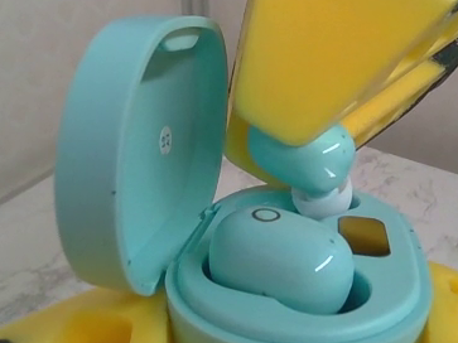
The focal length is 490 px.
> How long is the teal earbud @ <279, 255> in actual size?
around 0.8 inches
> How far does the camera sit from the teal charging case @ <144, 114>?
around 2.8 inches
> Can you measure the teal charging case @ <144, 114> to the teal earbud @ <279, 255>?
around 1.1 inches
